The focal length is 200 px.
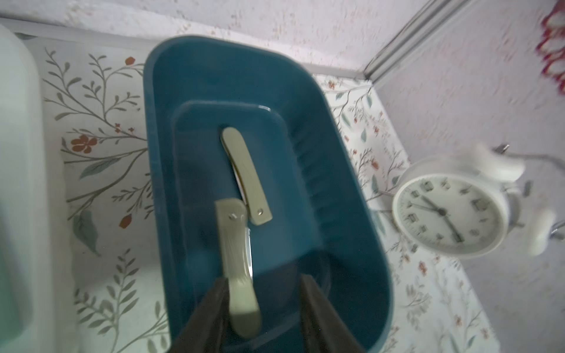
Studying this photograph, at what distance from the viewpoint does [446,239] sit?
237mm

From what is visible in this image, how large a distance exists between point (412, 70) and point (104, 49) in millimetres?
486

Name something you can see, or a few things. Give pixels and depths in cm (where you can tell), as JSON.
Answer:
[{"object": "blue storage box", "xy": [305, 101], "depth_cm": 21.2}, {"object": "sage-green fruit knife", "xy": [236, 259]}]

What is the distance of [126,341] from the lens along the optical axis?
12.3 centimetres

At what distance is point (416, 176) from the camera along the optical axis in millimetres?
223

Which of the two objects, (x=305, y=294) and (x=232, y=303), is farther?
(x=232, y=303)

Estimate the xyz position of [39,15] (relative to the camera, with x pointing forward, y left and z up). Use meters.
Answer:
(0.183, 0.213, 0.140)

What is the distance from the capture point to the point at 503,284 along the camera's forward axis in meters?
0.31

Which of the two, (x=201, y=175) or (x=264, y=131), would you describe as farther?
(x=264, y=131)

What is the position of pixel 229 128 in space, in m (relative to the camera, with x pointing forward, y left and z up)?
(0.195, 0.039, 0.043)

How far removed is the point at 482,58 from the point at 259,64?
399mm

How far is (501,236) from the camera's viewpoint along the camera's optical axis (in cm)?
19.9

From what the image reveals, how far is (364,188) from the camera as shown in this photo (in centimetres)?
25.5

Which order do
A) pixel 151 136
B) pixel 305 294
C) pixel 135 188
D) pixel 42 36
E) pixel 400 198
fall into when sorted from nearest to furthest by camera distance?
pixel 305 294, pixel 151 136, pixel 135 188, pixel 42 36, pixel 400 198

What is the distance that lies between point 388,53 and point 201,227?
44.5cm

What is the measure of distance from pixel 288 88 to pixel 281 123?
40 mm

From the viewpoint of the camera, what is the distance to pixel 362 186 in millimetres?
254

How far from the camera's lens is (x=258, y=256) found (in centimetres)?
17.0
